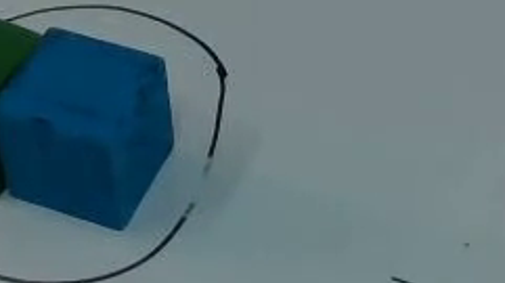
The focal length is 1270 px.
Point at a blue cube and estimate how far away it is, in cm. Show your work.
Position in the image: (80, 120)
Endpoints: (54, 208), (108, 42)
Span in the image = √((108 - 54)² + (208 - 42)²) = 175 px
Real span ≈ 6.5 cm
Depth = focal length × real span / span in the image = 1270 × 6.5 / 175 = 47.2 cm
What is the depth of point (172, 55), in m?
0.547
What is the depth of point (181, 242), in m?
0.479
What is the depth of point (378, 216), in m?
0.482
